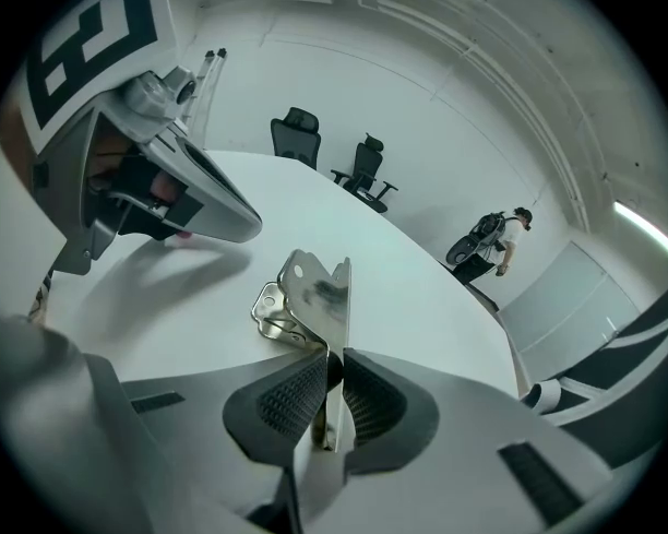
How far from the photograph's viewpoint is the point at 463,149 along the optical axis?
1588 mm

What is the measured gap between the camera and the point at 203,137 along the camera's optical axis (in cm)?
194.7

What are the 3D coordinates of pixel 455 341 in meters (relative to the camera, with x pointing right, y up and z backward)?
(0.196, -0.119, -0.215)

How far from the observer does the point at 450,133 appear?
1526mm

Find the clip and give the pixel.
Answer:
(314,291)

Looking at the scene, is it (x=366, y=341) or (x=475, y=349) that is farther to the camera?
(x=475, y=349)

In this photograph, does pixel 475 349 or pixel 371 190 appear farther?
pixel 371 190

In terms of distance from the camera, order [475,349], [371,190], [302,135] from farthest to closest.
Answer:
[371,190]
[302,135]
[475,349]

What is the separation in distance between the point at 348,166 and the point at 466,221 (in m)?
2.03

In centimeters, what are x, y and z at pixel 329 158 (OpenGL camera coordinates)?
(-6.9, 152.6, -206.5)

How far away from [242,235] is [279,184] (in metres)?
0.26

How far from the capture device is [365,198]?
191.2 centimetres

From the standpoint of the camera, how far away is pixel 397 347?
0.535ft

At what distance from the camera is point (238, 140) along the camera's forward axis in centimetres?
199.5

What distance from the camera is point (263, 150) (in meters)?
2.08

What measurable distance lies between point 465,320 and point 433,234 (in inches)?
103.55

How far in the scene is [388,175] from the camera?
206.7cm

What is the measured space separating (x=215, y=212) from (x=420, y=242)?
9.651ft
